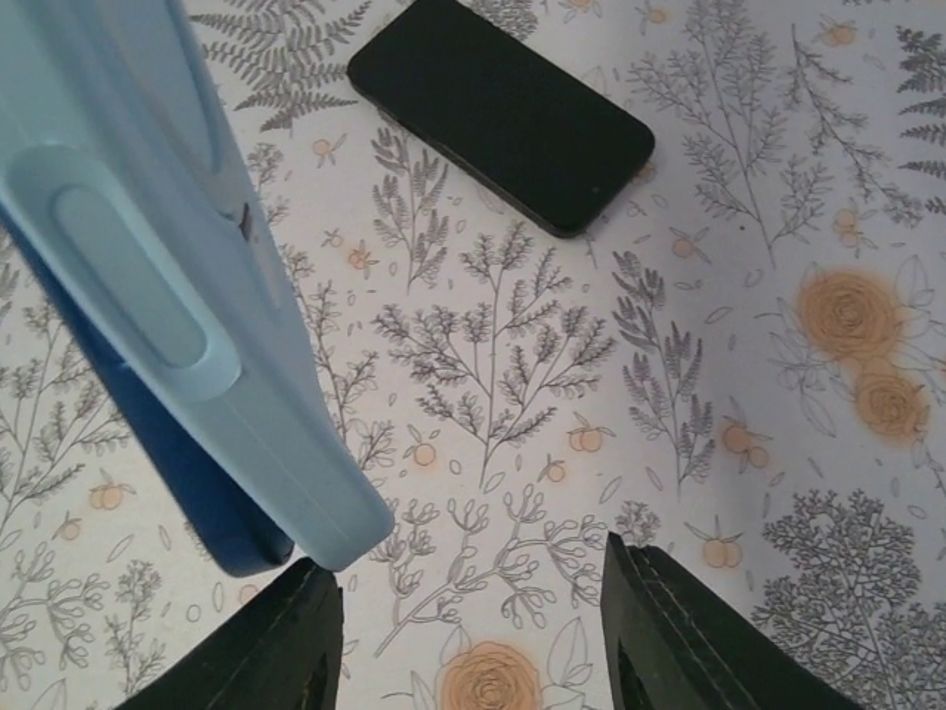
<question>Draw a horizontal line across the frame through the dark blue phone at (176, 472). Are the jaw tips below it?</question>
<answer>yes</answer>
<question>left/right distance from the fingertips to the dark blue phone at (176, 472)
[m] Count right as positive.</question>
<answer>-0.040</answer>
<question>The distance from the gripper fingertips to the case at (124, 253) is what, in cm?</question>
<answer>6.6</answer>
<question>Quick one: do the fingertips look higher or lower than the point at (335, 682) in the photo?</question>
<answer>higher</answer>
